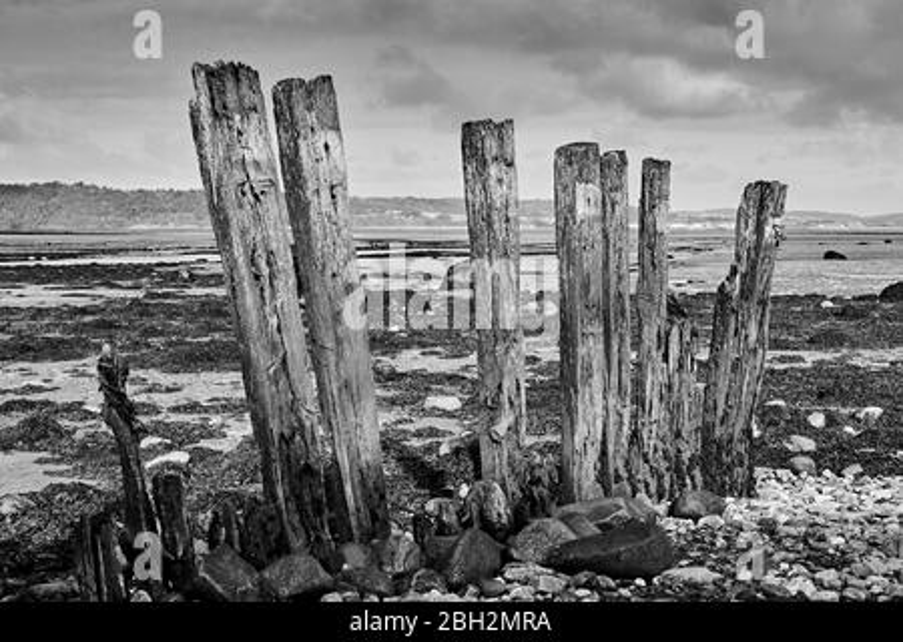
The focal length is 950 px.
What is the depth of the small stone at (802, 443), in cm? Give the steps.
Opposite edges: (783, 442), (817, 445)
Real size ≈ 32.1 cm
Size in pixels = sqrt((817 - 783)^2 + (445 - 442)^2) = 34 px
Depth = focal length * real size / size in pixels = 950 * 32.1 / 34 = 896.9 cm
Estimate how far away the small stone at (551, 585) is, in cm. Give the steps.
Opposite edges: (536, 582), (566, 587)
Real size ≈ 17.6 cm
Size in pixels = sqrt((566 - 536)^2 + (587 - 582)^2) = 30 px
Depth = focal length * real size / size in pixels = 950 * 17.6 / 30 = 557.3 cm
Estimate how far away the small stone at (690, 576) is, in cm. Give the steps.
Opposite edges: (659, 575), (722, 575)
Real size ≈ 36.0 cm
Size in pixels = 722 - 659 = 63 px
Depth = focal length * real size / size in pixels = 950 * 36.0 / 63 = 542.9 cm
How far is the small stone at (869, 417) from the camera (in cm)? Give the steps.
Opposite edges: (855, 415), (882, 414)
Real size ≈ 29.1 cm
Size in pixels = sqrt((882 - 855)^2 + (415 - 414)^2) = 27 px
Depth = focal length * real size / size in pixels = 950 * 29.1 / 27 = 1023.9 cm
